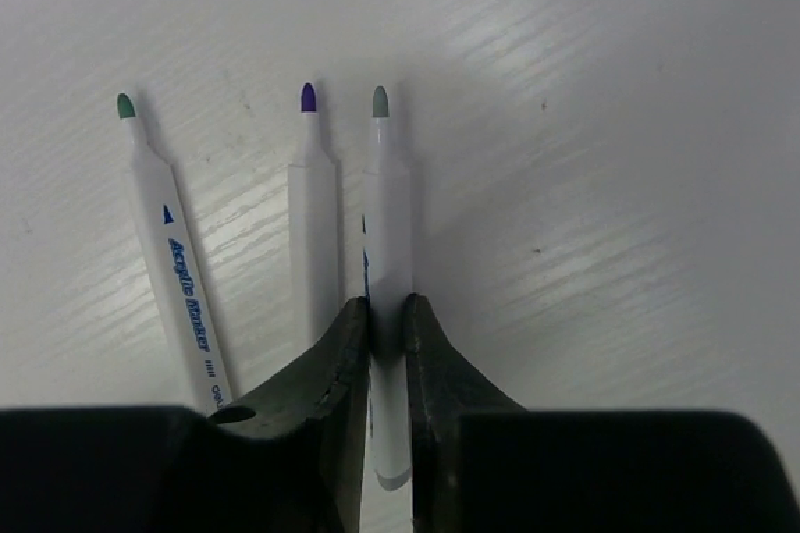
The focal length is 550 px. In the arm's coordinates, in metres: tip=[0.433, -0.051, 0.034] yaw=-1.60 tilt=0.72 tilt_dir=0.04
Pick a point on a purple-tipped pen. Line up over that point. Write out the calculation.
Purple-tipped pen: pixel (315, 223)
Where the gripper would land: (389, 310)
Offset right in the image: about -0.019 m
Offset up in the image: about 0.024 m
Image right, in the arm's axes = (cos(yaw), sin(yaw)) = (cos(-1.60), sin(-1.60)) = (-0.029, -1.000)
Image up, in the arm's axes = (-sin(yaw), cos(yaw)) = (1.000, -0.029)
Move = offset right * image right + offset up * image up = -0.019 * (-0.029, -1.000) + 0.024 * (1.000, -0.029) = (0.025, 0.018) m
New position = tip + move = (0.433, -0.051) + (0.025, 0.018) = (0.458, -0.033) m
Length of the move = sqrt(0.025^2 + 0.018^2) = 0.031 m
Already lined up (within 0.02 m)? 0.031 >= 0.02, so no
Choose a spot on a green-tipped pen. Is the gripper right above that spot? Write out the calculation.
Green-tipped pen: pixel (171, 262)
Where the gripper would land: (389, 310)
Offset right in the image: about -0.058 m
Offset up in the image: about 0.014 m
Image right, in the arm's axes = (cos(yaw), sin(yaw)) = (cos(-1.60), sin(-1.60)) = (-0.029, -1.000)
Image up, in the arm's axes = (-sin(yaw), cos(yaw)) = (1.000, -0.029)
Move = offset right * image right + offset up * image up = -0.058 * (-0.029, -1.000) + 0.014 * (1.000, -0.029) = (0.016, 0.058) m
New position = tip + move = (0.433, -0.051) + (0.016, 0.058) = (0.449, 0.007) m
Length of the move = sqrt(0.016^2 + 0.058^2) = 0.060 m
Lined up (within 0.02 m)? 0.060 >= 0.02, so no
